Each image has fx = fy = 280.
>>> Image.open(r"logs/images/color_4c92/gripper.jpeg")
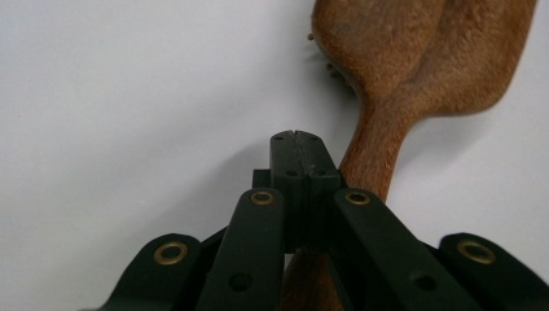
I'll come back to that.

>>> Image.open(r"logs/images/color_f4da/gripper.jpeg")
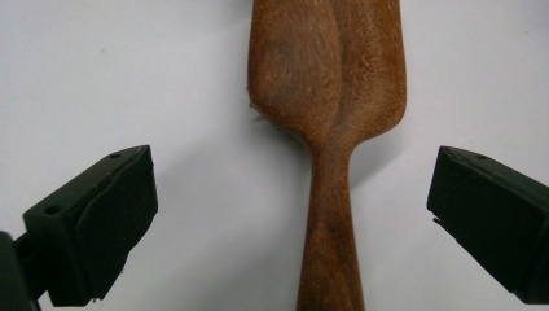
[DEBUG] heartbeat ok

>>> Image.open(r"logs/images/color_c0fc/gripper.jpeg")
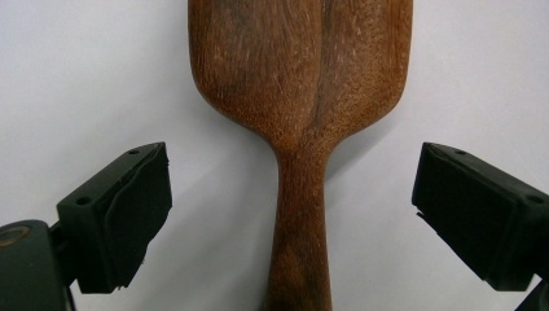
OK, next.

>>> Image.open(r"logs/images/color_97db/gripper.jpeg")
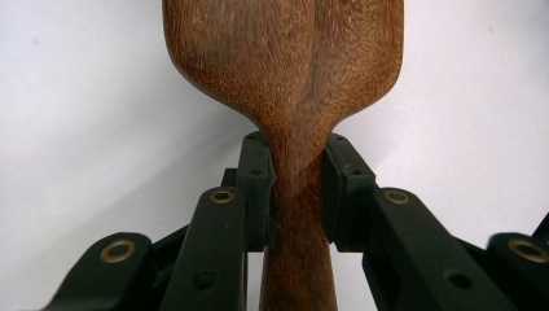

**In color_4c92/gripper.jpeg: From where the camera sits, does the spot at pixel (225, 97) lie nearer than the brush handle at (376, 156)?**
No.

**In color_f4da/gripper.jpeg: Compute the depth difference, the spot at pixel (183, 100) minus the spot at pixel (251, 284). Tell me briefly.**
I'd say 1.3 inches.

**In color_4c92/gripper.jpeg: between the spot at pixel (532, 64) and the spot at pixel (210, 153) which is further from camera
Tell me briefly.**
The spot at pixel (532, 64), by depth.

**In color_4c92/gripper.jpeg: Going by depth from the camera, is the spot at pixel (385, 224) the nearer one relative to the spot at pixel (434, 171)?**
Yes.

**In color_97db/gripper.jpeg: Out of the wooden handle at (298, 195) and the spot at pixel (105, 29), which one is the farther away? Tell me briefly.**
The more distant is the spot at pixel (105, 29).

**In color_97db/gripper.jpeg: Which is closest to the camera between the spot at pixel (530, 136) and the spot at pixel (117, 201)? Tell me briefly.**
The spot at pixel (117, 201).

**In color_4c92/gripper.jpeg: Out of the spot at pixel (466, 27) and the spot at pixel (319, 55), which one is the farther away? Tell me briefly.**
The spot at pixel (319, 55), it's more distant.

